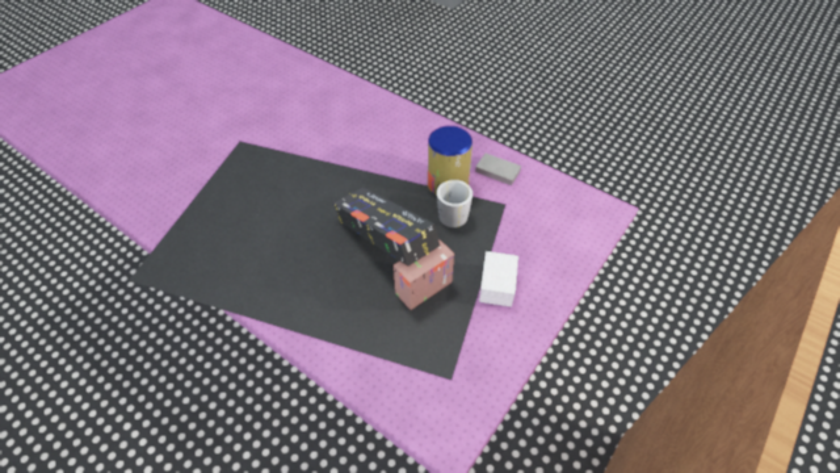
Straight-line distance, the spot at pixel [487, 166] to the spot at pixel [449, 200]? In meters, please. 0.11 m
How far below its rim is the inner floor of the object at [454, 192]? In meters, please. 0.05 m
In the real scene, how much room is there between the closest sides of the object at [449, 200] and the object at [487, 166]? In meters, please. 0.09 m
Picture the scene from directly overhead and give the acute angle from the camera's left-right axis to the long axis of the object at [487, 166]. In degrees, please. 29°
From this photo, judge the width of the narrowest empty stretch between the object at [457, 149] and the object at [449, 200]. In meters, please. 0.01 m
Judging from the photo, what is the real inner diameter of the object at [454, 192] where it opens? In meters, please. 0.05 m
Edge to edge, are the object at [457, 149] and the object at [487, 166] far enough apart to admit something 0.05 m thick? no
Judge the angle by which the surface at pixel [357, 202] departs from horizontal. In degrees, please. 23°
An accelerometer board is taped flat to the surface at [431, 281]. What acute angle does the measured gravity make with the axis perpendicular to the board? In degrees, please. 90°
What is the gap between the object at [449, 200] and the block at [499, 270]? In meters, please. 0.09 m
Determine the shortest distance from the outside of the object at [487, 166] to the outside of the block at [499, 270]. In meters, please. 0.18 m
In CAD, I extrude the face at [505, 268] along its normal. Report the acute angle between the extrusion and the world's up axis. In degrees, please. 0°
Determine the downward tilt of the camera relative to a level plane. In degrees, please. 52°
